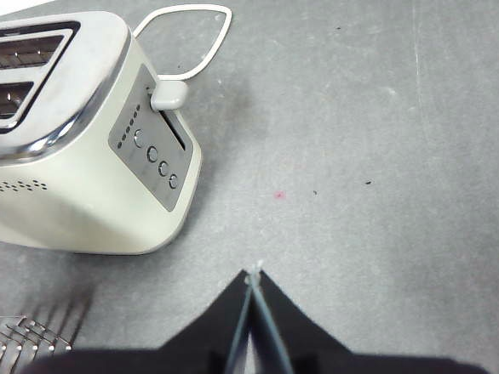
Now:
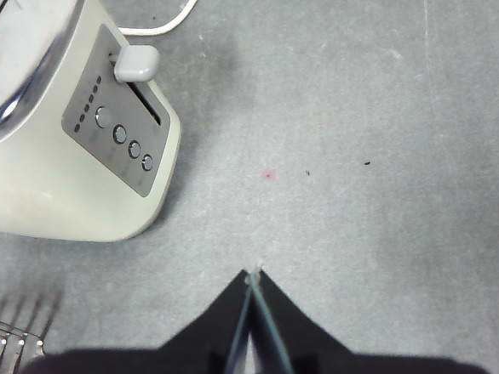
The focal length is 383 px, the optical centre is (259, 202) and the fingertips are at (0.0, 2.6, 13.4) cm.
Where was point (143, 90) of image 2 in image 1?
[172, 119]
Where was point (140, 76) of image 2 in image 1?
[171, 105]
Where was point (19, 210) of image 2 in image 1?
[62, 221]
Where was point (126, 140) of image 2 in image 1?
[157, 160]
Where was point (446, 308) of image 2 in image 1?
[445, 309]
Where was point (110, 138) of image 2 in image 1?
[144, 157]
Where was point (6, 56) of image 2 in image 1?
[67, 86]
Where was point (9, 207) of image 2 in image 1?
[54, 217]
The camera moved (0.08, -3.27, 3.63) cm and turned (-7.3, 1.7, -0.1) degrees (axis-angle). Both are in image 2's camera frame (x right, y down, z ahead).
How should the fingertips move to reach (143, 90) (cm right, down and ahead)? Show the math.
In image 1: (172, 119)
Lens distortion: small
Corrected for the turn = (172, 119) rotated by (7.3, -1.7, 0.1) degrees = (157, 65)
Parallax in y = 65 − 90 = -25 px
Pixels from centre = 65 − 202 = -137 px
Depth = (focal length × move down − pixels from centre × move ahead) ÷ parallax = (383 × (-3.27) − (-137) × 3.63) ÷ (-25) = (-1252.41 − (-497.31)) ÷ (-25) = -755.1 ÷ (-25) = 30.2 cm
Right of the camera ≈ -9.0 cm
Down from the camera ≈ -8.9 cm
From the fingertips = (right, down, depth) − fingertips = (-9.0, -8.9, 30.2) − (0.0, 2.6, 13.4) = (-9.0, -11.5, 16.8) cm
Between the fingers? no
